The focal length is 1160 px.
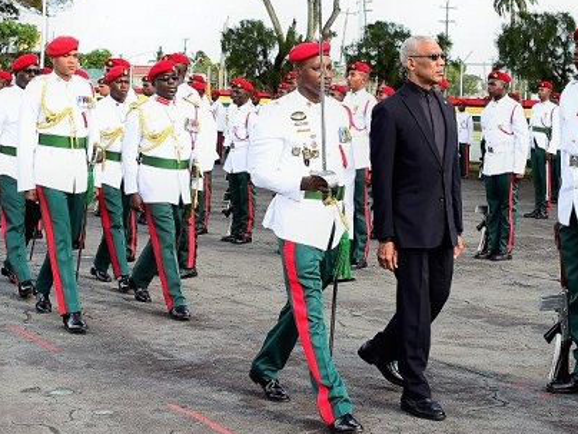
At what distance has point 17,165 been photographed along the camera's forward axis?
9.22 m

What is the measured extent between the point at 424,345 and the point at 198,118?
23.9 feet

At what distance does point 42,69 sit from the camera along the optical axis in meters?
10.5

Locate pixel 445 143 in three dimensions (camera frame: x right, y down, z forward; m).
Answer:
(0.91, -0.42, 6.70)

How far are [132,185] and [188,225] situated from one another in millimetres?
1797

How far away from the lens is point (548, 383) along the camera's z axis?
24.1ft

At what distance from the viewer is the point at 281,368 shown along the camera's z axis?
7040mm

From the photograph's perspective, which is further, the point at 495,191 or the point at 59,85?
the point at 495,191

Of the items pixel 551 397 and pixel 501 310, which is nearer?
pixel 551 397

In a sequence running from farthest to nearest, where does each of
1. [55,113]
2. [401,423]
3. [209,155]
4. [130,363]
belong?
[209,155]
[55,113]
[130,363]
[401,423]

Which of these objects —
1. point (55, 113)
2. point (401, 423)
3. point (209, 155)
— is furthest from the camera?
point (209, 155)

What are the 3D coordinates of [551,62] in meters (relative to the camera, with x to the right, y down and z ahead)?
(5.96, -3.50, 25.89)

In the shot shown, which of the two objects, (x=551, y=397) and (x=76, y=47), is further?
(x=76, y=47)

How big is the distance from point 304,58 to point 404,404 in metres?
2.10

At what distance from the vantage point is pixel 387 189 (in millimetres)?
6537

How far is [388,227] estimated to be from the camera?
21.3ft

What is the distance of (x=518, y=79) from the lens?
27.2 meters

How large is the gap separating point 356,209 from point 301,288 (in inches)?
299

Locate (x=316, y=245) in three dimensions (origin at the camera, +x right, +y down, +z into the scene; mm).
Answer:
(160, 160, 6597)

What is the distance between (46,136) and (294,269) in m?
3.52

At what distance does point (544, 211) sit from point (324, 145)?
1370 cm

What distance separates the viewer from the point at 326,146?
6.97 metres

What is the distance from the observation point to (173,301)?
9551mm
